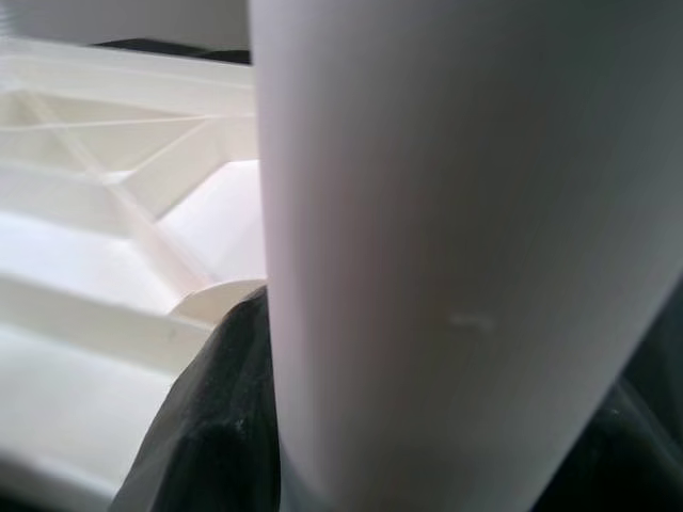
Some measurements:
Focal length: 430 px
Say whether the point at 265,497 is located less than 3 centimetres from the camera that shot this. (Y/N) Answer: N
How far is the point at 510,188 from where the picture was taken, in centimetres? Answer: 4.5
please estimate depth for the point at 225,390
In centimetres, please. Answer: 5.9
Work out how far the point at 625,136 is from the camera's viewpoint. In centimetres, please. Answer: 4.4
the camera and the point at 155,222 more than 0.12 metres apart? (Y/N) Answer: Y
